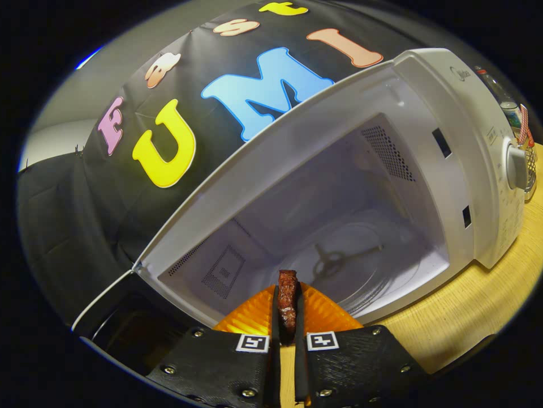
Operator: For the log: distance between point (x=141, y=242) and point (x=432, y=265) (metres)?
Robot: 0.898 m
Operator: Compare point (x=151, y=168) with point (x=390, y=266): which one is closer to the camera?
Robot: Point (x=390, y=266)
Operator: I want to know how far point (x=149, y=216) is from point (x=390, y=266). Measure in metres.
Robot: 0.765 m
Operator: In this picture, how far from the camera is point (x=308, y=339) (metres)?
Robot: 0.057 m
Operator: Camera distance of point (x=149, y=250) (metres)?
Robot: 0.146 m
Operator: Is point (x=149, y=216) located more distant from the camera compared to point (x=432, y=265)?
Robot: Yes
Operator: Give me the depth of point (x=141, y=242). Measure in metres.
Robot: 0.639 m
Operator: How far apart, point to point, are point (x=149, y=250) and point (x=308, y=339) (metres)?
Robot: 0.162 m
